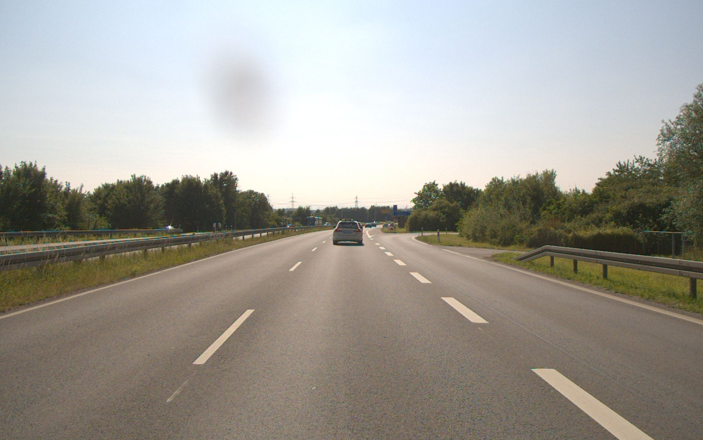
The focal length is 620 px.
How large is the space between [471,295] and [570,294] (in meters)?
2.23

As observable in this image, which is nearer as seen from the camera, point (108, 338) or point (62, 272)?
point (108, 338)

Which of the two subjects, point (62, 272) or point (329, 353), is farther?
point (62, 272)

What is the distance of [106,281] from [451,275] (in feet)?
30.1

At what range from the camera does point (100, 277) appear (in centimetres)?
1520

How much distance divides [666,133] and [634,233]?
8.38 meters

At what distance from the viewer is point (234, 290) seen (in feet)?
43.8

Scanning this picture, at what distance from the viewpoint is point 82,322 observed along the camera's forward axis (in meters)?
9.20

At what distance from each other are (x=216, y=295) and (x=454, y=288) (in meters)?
5.36

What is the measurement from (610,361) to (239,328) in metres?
4.85

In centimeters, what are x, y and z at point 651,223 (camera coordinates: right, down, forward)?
(2151, 23, 4417)

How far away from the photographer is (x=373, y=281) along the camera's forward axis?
15525mm

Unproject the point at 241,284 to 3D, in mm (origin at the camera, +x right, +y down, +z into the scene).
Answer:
(-2587, 1443, 14474)

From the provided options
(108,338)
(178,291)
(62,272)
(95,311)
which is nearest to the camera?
(108,338)

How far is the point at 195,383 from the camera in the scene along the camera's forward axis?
5.96 metres

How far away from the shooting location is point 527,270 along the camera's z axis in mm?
19572

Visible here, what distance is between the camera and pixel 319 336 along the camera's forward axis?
8.12 m

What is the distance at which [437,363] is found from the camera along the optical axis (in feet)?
22.0

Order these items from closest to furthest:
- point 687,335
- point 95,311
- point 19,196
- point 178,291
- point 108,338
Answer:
1. point 108,338
2. point 687,335
3. point 95,311
4. point 178,291
5. point 19,196

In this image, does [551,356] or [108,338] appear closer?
[551,356]

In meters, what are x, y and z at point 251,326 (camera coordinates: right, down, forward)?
(-1.45, 1.46, 8.94)

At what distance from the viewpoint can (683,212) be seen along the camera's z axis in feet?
108

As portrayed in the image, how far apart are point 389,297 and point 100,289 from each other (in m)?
6.20
